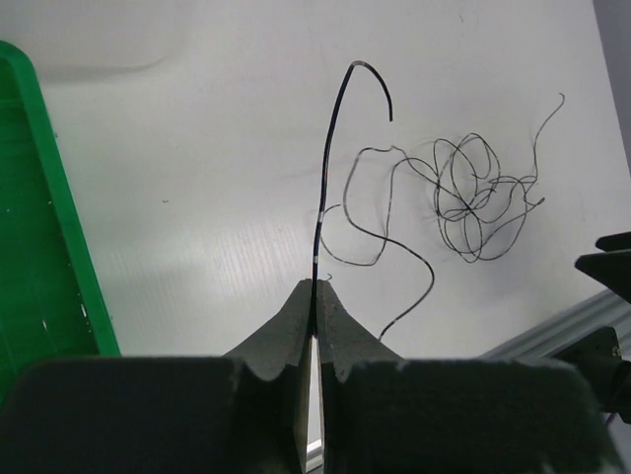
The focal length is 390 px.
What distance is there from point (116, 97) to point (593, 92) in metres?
0.672

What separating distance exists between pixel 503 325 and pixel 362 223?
0.239 m

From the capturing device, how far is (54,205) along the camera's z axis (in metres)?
0.258

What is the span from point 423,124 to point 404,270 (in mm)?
174

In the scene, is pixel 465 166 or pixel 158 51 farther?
pixel 465 166

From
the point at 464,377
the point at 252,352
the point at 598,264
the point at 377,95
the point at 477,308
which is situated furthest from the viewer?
the point at 477,308

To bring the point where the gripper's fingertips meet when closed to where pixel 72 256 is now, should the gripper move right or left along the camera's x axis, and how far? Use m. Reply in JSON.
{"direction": "left", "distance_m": 0.155}

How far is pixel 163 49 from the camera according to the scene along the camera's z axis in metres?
0.343

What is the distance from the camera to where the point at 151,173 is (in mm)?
338

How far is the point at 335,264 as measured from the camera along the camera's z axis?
39.8 centimetres

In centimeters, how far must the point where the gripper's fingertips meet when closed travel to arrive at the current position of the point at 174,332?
22.6

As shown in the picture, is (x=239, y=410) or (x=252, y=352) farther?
(x=252, y=352)

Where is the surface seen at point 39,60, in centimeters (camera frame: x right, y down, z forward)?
(-20.8, -14.5, 30.5)

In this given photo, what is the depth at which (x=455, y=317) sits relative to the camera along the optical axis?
45.3 cm

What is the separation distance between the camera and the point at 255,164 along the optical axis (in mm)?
374

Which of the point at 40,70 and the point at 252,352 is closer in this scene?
the point at 252,352

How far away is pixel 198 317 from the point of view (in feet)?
1.130

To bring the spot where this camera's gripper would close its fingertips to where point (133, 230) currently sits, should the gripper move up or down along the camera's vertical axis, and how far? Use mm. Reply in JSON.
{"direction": "up", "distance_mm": 30}

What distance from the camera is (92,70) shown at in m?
0.320

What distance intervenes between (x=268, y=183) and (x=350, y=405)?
351 mm

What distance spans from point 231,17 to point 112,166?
18.4 centimetres

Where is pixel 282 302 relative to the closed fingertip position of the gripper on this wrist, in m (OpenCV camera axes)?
(-0.021, 0.038, 0.225)

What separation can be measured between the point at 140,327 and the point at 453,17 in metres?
0.511

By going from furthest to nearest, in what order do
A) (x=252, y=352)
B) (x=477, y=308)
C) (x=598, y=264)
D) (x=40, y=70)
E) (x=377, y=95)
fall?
(x=477, y=308) → (x=377, y=95) → (x=598, y=264) → (x=40, y=70) → (x=252, y=352)

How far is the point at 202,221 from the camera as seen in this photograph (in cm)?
35.2

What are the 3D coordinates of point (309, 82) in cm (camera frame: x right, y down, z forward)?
(0.3, -16.9, 40.0)

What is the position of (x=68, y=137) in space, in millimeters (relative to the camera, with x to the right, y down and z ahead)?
(-193, -88, 317)
